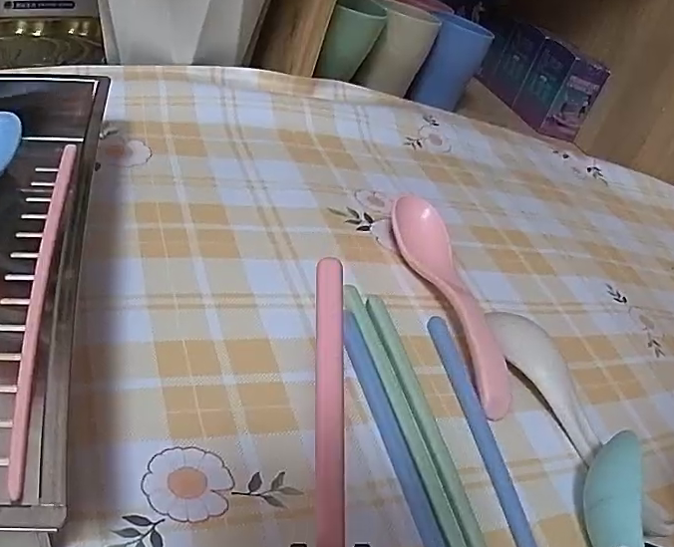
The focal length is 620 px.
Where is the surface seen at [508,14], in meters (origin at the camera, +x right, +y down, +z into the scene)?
(0.231, -0.366, 0.773)

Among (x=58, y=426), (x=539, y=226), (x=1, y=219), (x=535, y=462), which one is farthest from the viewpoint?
(x=539, y=226)

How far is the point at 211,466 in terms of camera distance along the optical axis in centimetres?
20.0

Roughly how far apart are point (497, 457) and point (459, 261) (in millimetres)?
146

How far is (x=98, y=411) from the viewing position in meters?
0.20

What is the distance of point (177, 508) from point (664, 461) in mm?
242

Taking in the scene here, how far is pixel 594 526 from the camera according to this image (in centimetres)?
21.6

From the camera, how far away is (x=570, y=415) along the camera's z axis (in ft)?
0.89

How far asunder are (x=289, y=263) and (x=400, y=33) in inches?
13.15

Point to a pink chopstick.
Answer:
[329, 390]

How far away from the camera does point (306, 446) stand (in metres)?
0.22

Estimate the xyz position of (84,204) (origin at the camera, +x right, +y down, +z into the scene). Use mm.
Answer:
(-100, -31, 232)

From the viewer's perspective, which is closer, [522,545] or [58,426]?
[58,426]

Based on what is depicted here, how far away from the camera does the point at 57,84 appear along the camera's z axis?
0.33m

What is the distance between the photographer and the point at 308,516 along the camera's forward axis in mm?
195

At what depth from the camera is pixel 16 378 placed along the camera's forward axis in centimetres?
20.3

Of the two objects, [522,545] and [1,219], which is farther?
[1,219]

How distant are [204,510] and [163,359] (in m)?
0.07
